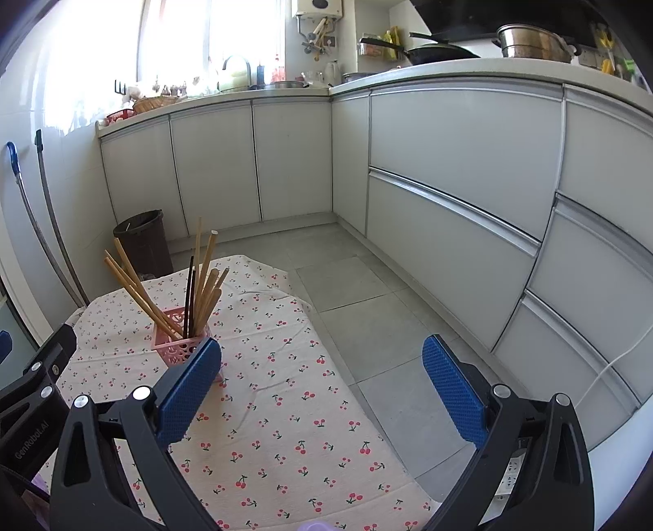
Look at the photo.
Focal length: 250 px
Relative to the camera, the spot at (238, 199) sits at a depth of 1191 mm.
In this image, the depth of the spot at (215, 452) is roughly 229 mm.
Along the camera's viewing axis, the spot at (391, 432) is 472 mm out.
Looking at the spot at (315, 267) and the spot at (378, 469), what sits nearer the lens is the spot at (378, 469).
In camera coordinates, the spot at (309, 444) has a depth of 249 mm.
